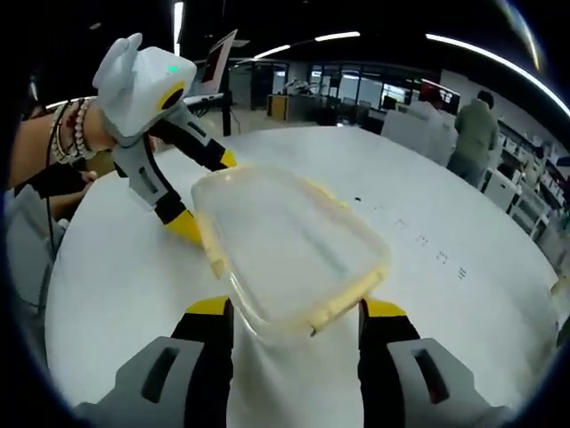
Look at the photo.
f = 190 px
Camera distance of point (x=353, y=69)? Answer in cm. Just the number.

374.3

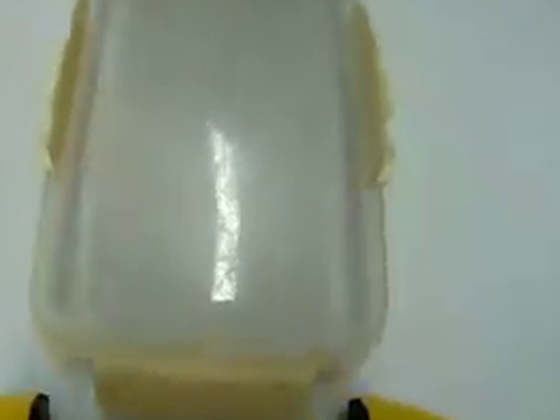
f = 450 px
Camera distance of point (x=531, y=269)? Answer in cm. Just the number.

15.3

